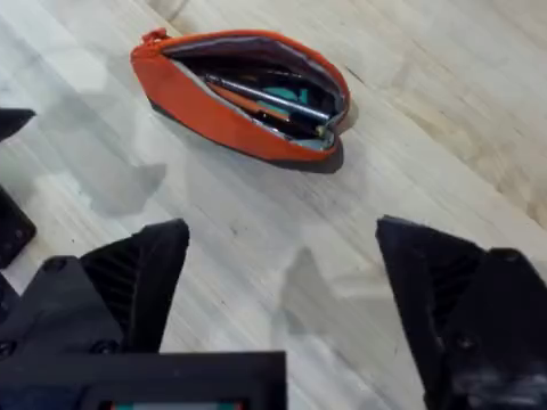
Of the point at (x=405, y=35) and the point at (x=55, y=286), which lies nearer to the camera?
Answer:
the point at (x=55, y=286)
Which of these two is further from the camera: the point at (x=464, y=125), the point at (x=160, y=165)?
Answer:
the point at (x=160, y=165)
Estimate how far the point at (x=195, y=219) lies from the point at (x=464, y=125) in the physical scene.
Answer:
roughly 0.297m
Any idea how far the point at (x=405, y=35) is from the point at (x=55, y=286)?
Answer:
roughly 0.415m
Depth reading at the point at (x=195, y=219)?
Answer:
roughly 0.463m
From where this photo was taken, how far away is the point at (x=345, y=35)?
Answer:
roughly 0.444m
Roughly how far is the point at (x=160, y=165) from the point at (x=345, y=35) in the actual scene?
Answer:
roughly 0.251m
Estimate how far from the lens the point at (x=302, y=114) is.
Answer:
roughly 0.410m
